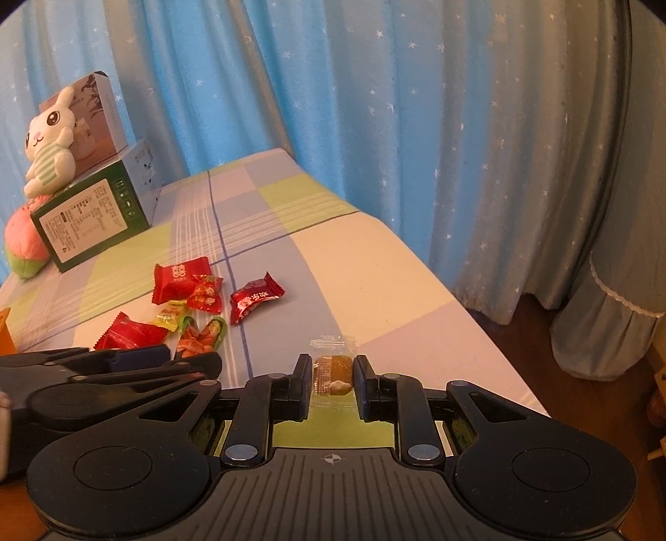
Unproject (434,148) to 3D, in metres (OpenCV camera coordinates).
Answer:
(0.280, -0.383, 0.761)

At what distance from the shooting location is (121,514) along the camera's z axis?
3.3cm

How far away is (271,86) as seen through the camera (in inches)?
21.77

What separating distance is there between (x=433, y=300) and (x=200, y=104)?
2.408 feet

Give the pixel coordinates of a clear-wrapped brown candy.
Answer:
(332, 368)

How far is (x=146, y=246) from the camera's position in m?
0.399

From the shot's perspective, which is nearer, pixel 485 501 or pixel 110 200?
pixel 485 501

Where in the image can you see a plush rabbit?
(46, 141)

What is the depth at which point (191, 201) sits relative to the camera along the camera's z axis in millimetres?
496

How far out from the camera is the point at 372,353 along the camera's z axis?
0.732 ft

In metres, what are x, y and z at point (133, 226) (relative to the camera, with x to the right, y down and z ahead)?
(-0.324, -0.102, 0.429)

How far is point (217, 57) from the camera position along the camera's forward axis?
1.821 ft

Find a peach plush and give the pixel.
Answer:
(23, 249)

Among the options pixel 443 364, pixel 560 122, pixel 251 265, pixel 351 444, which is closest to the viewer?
pixel 351 444

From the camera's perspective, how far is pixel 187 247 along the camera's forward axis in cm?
37.2

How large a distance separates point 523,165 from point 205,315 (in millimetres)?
901

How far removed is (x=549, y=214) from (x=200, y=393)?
1.051 metres

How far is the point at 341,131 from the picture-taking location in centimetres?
72.4

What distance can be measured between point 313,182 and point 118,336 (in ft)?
1.160

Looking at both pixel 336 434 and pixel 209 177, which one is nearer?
pixel 336 434
